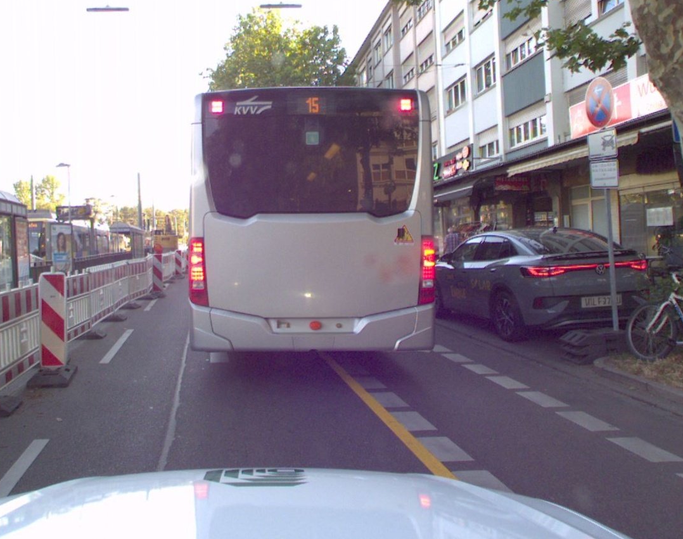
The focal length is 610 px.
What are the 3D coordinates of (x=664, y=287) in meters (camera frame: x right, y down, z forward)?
(3.38, 0.17, 7.26)

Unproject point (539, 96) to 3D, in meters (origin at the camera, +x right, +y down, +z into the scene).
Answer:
(6.25, -5.61, 20.98)

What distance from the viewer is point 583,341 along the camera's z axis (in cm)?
780

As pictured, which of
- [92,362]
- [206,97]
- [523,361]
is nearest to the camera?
[206,97]

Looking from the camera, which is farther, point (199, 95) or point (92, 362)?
point (92, 362)

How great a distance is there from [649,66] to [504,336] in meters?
4.16

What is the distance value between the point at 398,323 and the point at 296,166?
186 cm

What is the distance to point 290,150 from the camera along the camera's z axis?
612 cm

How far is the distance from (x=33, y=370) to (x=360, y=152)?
4436 mm

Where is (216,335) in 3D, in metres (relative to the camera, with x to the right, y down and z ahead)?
(-1.28, 0.65, 6.09)

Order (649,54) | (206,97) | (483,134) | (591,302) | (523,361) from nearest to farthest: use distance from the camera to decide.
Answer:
1. (206,97)
2. (649,54)
3. (523,361)
4. (591,302)
5. (483,134)

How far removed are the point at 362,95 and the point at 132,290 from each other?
31.8ft

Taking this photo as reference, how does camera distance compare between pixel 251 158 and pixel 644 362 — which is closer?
pixel 251 158

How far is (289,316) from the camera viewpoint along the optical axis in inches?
245

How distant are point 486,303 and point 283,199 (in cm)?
481

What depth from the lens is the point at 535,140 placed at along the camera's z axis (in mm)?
21749

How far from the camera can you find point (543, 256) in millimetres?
8796

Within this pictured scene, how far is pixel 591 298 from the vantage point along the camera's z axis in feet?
28.5

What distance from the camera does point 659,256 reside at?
7.51 m

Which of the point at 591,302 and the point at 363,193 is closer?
the point at 363,193

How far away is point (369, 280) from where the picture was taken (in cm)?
627

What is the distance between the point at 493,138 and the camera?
25.6 meters

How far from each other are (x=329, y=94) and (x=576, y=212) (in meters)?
15.6
